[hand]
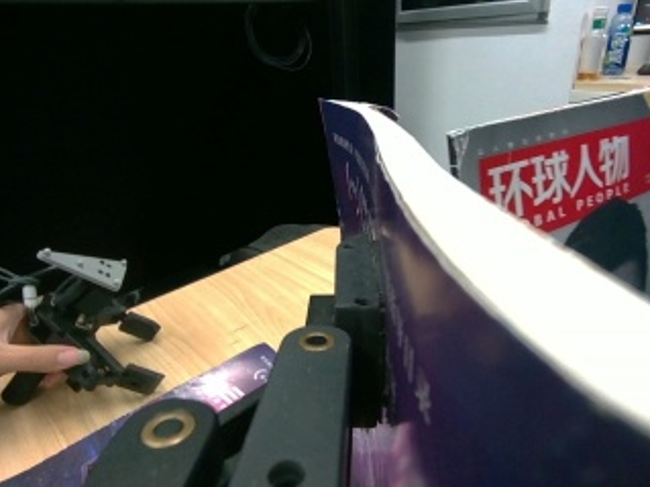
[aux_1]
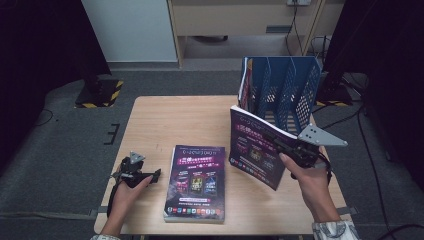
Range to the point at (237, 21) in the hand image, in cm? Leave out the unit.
148.0
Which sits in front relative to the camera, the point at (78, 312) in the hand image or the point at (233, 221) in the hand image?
point at (78, 312) in the hand image
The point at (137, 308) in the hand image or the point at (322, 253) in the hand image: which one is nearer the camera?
point at (137, 308) in the hand image
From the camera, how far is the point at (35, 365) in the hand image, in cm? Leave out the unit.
40.2
